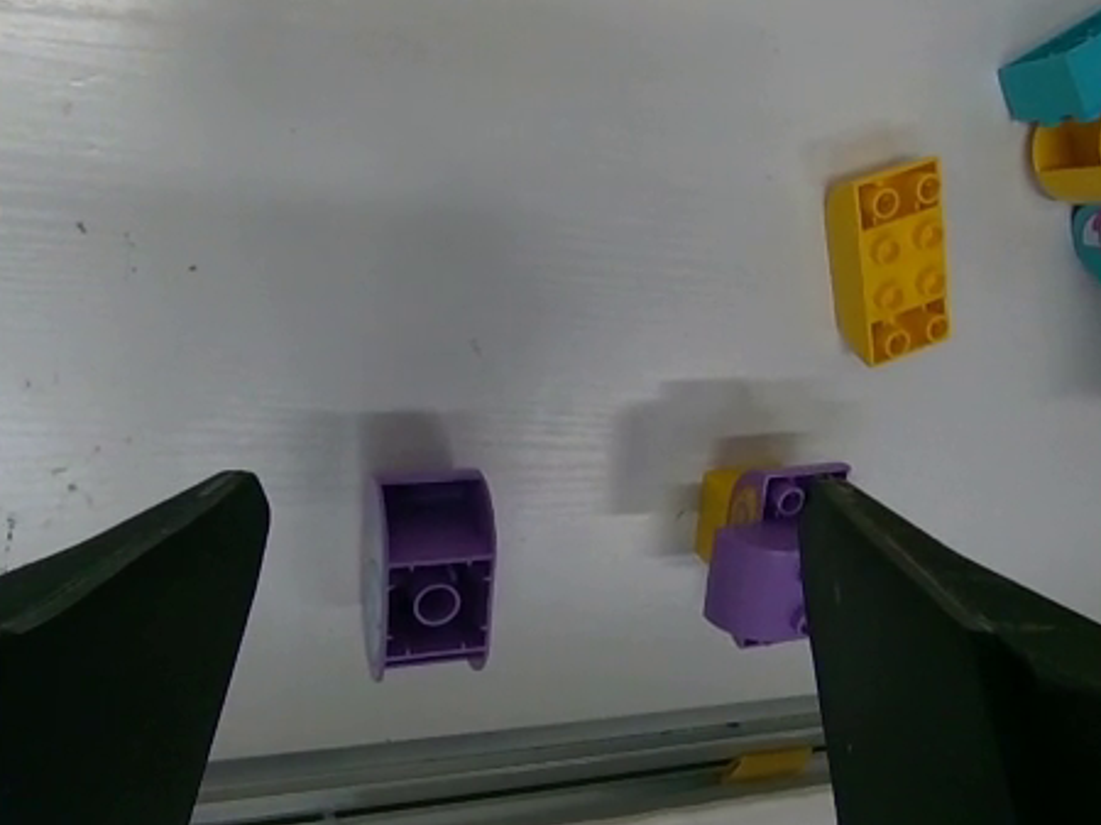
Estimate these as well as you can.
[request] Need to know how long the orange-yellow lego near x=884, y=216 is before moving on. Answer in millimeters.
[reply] ~61 mm
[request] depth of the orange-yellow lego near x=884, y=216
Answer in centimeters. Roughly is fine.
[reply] ~29 cm
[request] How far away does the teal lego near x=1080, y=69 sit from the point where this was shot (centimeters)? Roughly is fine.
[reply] ~29 cm
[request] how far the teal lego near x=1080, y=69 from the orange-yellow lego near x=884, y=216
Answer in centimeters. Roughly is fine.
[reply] ~7 cm
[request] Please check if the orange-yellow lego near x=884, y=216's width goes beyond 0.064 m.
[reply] No
